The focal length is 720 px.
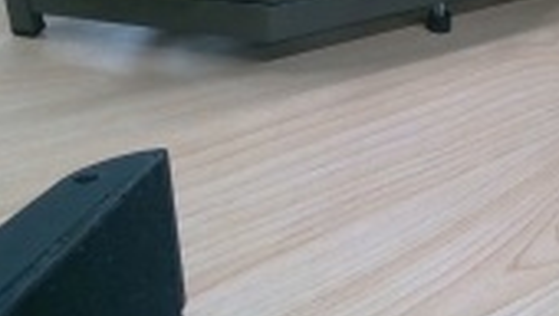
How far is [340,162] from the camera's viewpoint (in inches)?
13.22

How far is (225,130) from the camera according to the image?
14.01 inches

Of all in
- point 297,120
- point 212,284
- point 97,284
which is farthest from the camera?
point 297,120

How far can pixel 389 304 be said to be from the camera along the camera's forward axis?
10.27 inches

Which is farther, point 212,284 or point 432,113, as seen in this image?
point 432,113

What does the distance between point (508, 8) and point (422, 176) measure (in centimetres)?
23.6

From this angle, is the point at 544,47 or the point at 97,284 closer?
the point at 97,284

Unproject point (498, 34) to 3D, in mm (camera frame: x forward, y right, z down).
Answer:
(467, 148, -84)

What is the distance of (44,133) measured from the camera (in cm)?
34.9

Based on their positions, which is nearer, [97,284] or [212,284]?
[97,284]

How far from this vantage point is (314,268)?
0.277 meters

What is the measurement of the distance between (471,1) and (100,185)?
468 mm

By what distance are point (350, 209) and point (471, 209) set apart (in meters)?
0.054

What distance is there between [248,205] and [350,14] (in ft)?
0.517

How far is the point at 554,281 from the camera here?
0.271 metres

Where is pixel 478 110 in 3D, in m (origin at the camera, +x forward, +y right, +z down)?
(0.381, 0.109, -0.026)

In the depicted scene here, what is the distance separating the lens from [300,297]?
264mm

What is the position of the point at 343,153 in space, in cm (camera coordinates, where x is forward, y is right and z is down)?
(34.3, 3.1, -0.2)

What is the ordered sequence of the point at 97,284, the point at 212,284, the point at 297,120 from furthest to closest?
1. the point at 297,120
2. the point at 212,284
3. the point at 97,284

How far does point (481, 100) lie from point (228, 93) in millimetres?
138

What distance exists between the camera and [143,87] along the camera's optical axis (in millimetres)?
386

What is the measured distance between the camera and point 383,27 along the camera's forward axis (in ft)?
1.522

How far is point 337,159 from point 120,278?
10.07 inches
